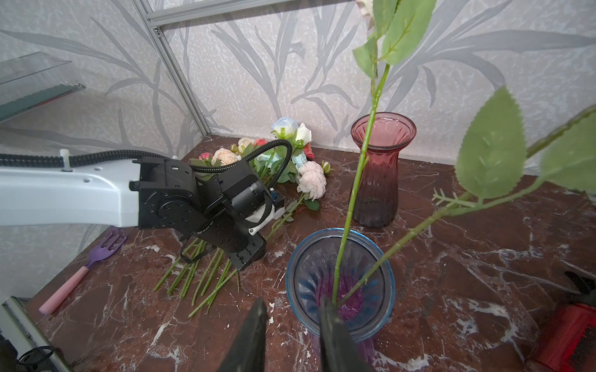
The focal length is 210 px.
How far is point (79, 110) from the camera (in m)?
0.59
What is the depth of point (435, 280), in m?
0.38
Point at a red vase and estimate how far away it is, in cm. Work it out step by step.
Location: (394, 129)
Endpoints: (370, 226), (398, 114)
Span in the image = √((398 - 370)² + (226 - 114)²) = 115 px
Real span ≈ 21.7 cm
Depth = focal length × real span / span in the image = 210 × 21.7 / 115 = 39.6 cm
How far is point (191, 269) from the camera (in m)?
0.48
